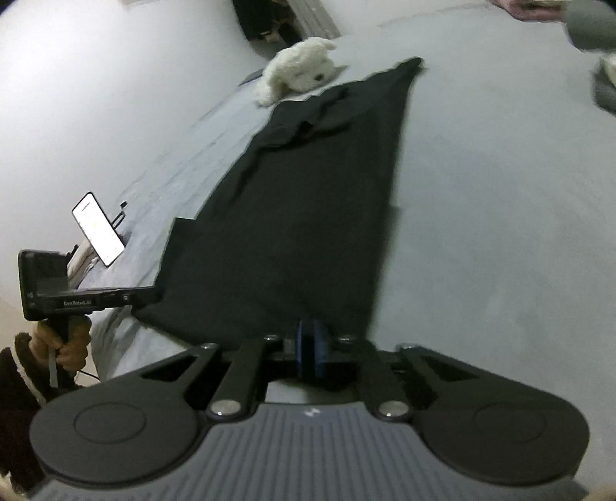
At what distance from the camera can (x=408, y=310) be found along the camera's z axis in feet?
0.465

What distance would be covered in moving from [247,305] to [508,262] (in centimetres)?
17.1

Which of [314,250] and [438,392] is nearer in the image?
[438,392]

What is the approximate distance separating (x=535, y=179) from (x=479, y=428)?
17.3cm

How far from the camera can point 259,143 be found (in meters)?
0.394

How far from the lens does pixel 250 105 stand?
2.466 feet

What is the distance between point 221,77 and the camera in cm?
183.9

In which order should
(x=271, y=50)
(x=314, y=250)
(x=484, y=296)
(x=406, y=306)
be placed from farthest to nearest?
(x=271, y=50), (x=314, y=250), (x=406, y=306), (x=484, y=296)

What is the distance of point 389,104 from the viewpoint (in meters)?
0.288

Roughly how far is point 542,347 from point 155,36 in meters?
2.368

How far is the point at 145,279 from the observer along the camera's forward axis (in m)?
0.337

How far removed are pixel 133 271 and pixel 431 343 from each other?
0.427 meters

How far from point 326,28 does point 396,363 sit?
2.621 metres

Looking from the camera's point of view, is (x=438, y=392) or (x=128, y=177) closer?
(x=438, y=392)

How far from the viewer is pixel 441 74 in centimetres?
31.0

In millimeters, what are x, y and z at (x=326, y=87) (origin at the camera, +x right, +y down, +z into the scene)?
(32, -340, 507)

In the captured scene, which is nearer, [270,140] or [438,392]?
[438,392]

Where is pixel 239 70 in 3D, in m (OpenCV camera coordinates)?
(-0.582, -1.517, 1.945)

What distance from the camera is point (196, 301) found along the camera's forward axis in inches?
9.40

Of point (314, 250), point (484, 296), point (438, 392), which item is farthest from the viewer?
point (314, 250)

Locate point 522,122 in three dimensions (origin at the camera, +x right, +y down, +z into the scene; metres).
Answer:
(0.184, -0.116, 0.178)

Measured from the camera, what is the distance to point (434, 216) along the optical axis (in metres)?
0.170

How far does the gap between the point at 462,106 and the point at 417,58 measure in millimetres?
199
